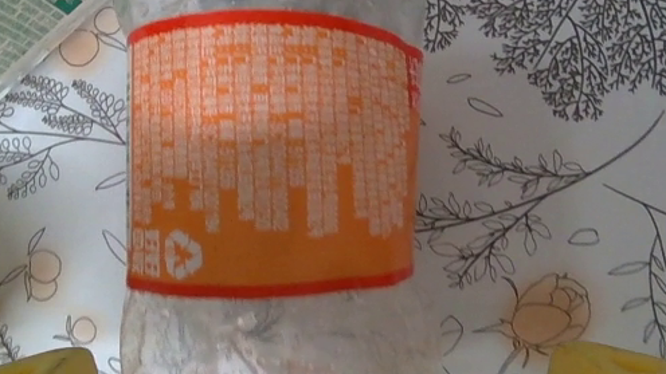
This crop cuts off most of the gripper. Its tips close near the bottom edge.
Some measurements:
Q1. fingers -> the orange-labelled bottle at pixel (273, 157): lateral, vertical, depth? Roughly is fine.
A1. 1 cm to the left / 4 cm up / 0 cm back.

